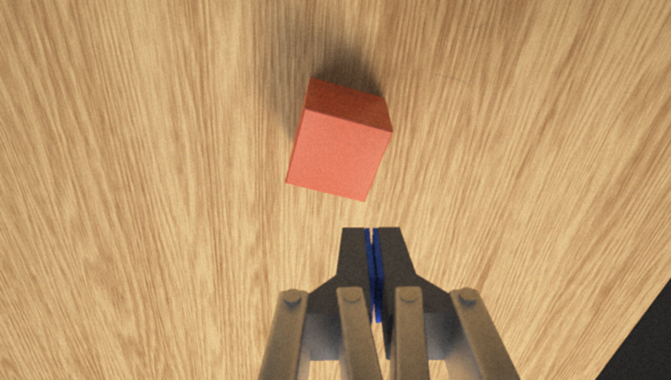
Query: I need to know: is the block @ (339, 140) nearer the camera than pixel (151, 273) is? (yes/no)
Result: yes
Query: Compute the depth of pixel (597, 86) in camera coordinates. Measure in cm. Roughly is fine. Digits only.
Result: 20
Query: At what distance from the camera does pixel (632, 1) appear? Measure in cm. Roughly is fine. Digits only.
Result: 18
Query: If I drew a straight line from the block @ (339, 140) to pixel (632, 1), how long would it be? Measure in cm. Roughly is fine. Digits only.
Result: 14
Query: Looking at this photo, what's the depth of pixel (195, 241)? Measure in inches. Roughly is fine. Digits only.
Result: 10
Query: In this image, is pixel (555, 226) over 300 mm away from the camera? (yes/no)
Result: no
